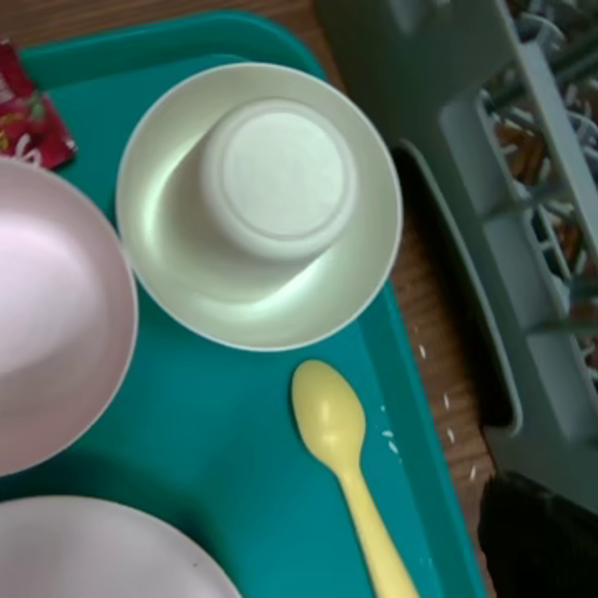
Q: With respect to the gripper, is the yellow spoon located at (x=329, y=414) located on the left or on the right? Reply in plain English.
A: To grasp the yellow spoon located at (x=329, y=414), the jaws have to slide right.
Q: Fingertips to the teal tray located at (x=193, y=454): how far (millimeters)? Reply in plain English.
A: From the fingertips, the distance to the teal tray located at (x=193, y=454) comes to 164 millimeters.
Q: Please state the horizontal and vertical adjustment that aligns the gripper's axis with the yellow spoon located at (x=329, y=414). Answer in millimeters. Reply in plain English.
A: Aligning the claw with the yellow spoon located at (x=329, y=414) in the gripper's frame takes 50 millimeters right and 91 millimeters down.
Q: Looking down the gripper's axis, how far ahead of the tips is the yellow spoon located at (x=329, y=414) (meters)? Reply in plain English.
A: Depth-wise, along the approach, the yellow spoon located at (x=329, y=414) lies in front of the fingers by 0.138 meters.
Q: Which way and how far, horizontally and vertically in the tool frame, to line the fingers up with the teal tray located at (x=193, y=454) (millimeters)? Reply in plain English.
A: In the gripper frame, pointing the fingers straight at the teal tray located at (x=193, y=454) calls for a shift of 15 millimeters left and 105 millimeters down.
